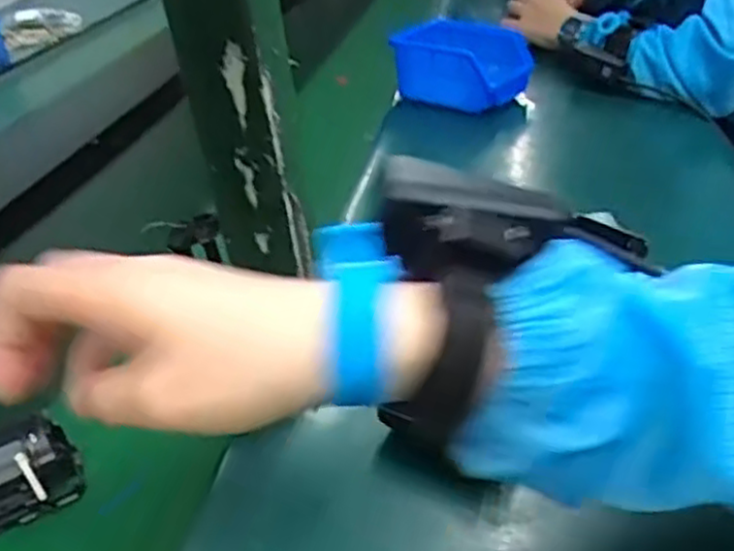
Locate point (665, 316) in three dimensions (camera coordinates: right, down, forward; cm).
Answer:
(10.3, 1.4, 24.7)

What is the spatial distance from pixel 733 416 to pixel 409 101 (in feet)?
2.291

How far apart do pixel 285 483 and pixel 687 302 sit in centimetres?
21.3

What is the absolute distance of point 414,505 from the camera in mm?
360

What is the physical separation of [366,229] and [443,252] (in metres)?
0.032

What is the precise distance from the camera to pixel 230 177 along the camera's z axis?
0.376 meters

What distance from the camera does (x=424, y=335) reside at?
23.4cm

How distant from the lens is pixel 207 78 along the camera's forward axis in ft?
1.154

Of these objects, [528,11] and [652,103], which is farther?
[528,11]

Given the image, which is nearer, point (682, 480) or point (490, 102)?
point (682, 480)

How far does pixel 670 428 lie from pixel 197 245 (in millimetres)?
356

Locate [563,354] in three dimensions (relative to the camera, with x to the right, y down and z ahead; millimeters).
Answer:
(65, 26, 238)

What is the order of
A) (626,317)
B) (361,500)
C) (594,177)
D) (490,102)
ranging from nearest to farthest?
(626,317), (361,500), (490,102), (594,177)

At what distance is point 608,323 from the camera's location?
242 millimetres

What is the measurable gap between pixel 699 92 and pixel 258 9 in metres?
0.655

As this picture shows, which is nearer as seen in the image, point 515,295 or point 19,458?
point 515,295

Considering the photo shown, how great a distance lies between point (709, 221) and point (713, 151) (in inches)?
3.69

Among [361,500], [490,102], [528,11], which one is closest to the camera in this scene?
[361,500]

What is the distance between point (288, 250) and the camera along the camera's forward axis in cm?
39.7

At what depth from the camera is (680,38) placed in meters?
0.800

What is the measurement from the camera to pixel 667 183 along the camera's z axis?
899 millimetres

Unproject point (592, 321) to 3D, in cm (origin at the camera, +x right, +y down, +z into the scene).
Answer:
(7.6, 1.5, 24.2)

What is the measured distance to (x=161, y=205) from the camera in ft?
1.983
